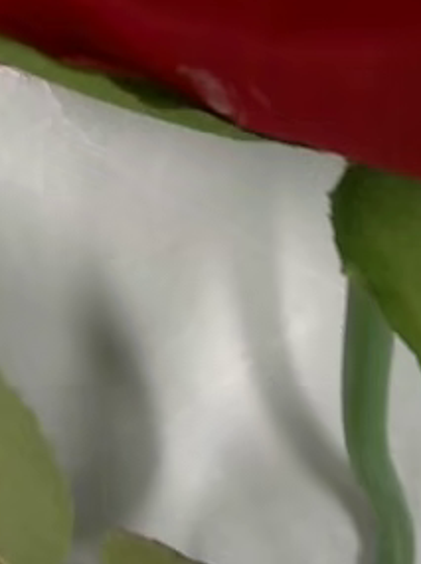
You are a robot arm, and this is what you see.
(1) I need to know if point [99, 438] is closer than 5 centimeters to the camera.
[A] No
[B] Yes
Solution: A
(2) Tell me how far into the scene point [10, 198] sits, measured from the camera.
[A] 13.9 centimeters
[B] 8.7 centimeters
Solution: B
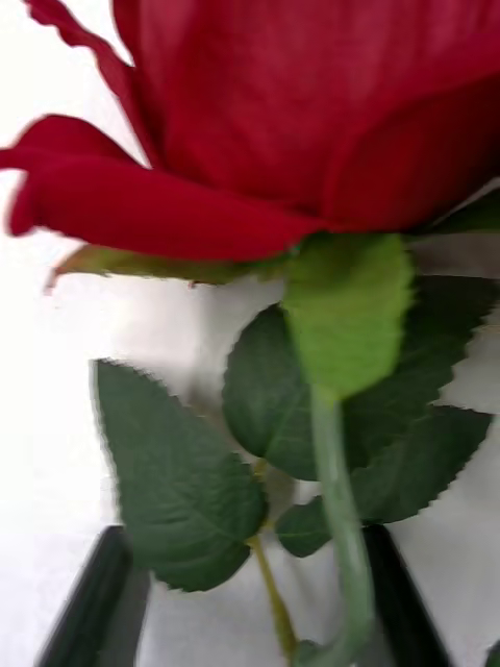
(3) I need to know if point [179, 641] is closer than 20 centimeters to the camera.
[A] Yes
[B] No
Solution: A
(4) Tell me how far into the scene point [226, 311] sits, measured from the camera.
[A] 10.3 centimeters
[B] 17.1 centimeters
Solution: A
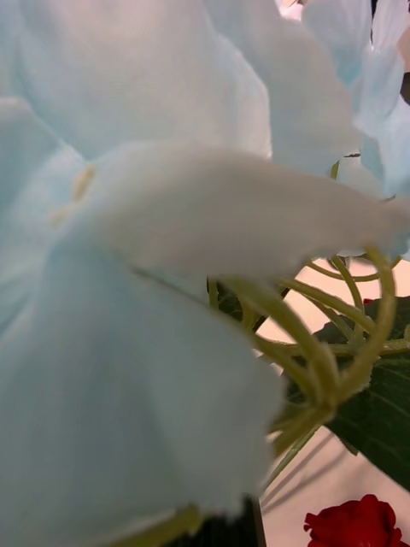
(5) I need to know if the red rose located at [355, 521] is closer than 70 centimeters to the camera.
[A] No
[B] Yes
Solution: B
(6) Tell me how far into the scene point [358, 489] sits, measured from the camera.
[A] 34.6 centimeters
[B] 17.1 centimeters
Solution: A
